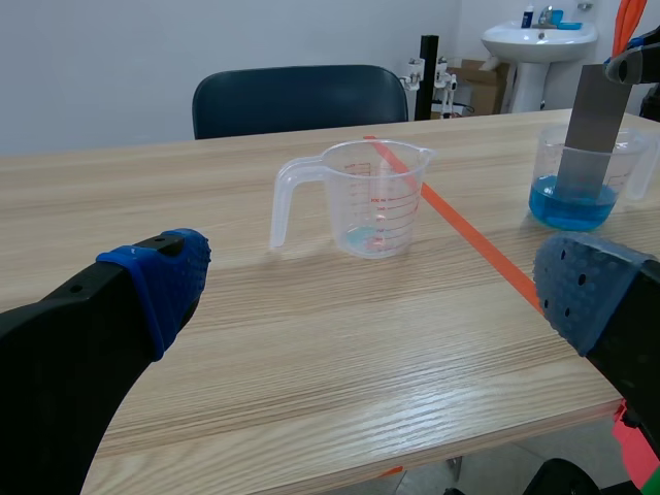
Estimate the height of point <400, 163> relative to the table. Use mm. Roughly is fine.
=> 72 mm
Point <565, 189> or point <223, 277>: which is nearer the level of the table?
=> point <223, 277>
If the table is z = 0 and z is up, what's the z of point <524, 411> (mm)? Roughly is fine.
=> 0 mm
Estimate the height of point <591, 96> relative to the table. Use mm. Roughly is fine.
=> 131 mm
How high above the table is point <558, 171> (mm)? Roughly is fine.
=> 63 mm
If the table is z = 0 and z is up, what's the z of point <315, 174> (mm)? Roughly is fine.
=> 76 mm
